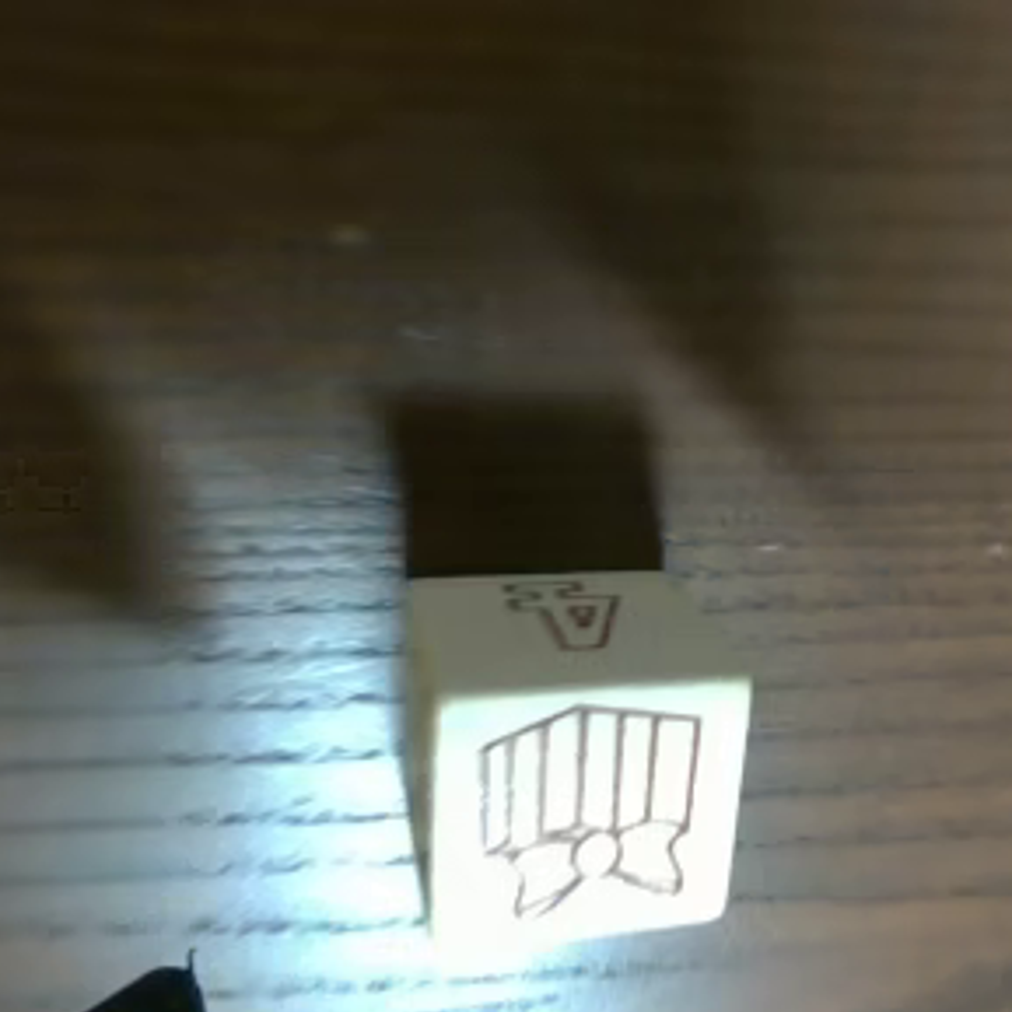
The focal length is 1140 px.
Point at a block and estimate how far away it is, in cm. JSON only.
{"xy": [576, 670], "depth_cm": 10.5}
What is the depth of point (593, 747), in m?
0.106
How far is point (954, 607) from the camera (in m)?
0.147
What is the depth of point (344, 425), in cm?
11.8
